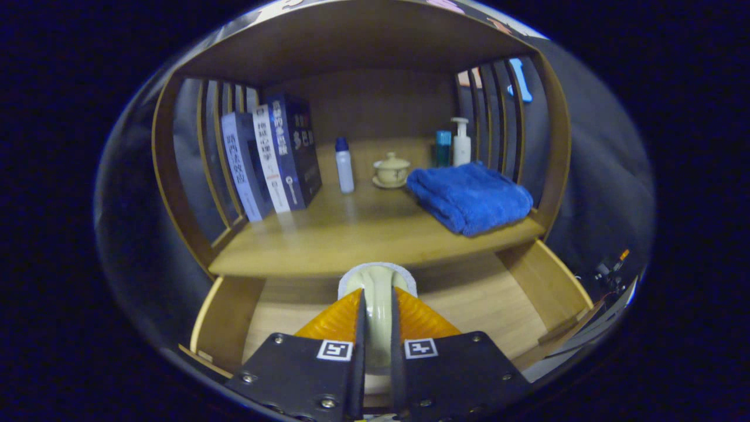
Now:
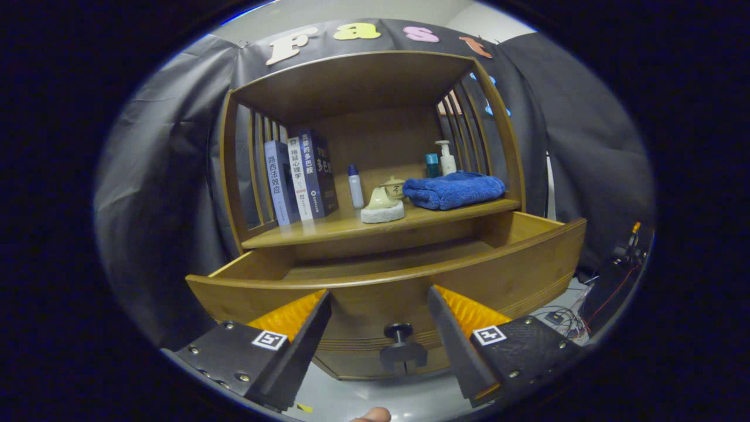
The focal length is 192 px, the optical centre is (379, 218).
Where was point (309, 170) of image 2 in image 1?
[282, 149]
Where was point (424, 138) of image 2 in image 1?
[436, 108]
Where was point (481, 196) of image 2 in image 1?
[510, 220]
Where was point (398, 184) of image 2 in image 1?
[400, 169]
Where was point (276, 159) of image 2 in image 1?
[237, 137]
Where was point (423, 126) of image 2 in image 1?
[436, 94]
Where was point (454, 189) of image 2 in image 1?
[486, 213]
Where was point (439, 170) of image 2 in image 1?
[451, 153]
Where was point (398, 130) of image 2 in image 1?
[404, 94]
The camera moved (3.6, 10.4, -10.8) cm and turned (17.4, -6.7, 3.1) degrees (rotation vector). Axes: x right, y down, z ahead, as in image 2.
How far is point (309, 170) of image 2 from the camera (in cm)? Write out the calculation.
In image 1: (282, 149)
Lens distortion: too large to triangulate
Depth by eye ≈ 44.7 cm
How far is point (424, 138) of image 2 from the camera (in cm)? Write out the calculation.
In image 1: (436, 108)
Lens distortion: too large to triangulate
Depth by eye ≈ 59.1 cm
